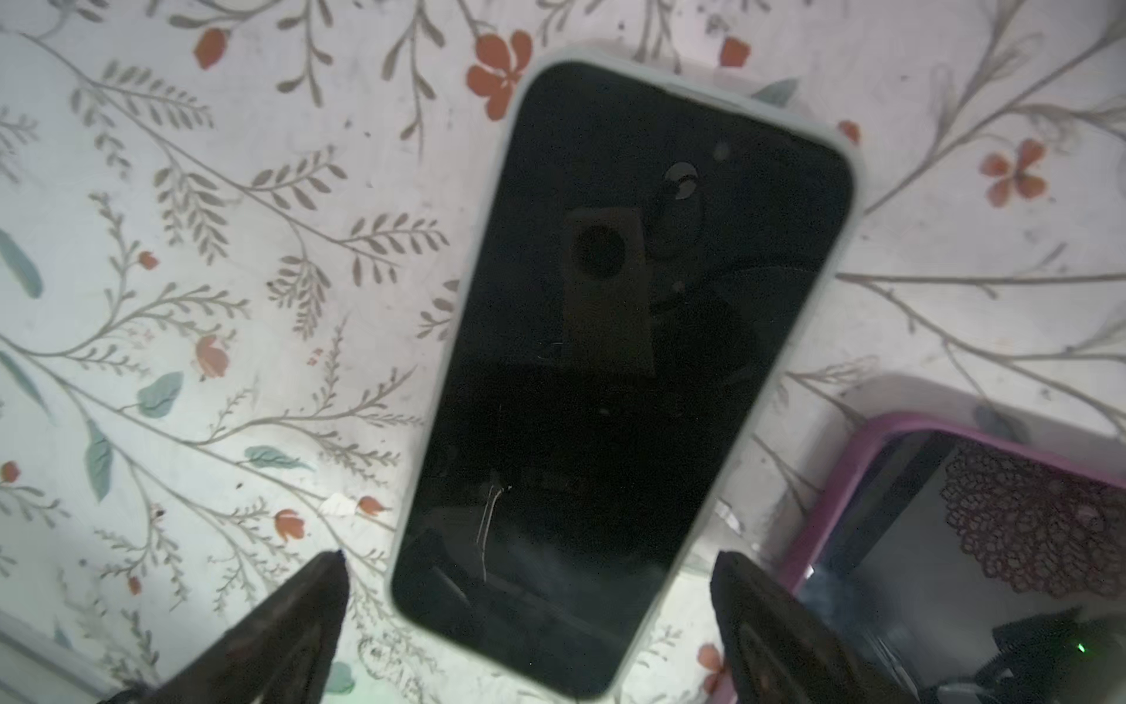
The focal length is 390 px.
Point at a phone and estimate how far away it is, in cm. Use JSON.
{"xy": [674, 201], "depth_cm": 8.2}
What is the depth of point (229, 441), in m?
0.129
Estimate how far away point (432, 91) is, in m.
0.096
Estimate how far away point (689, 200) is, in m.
0.081
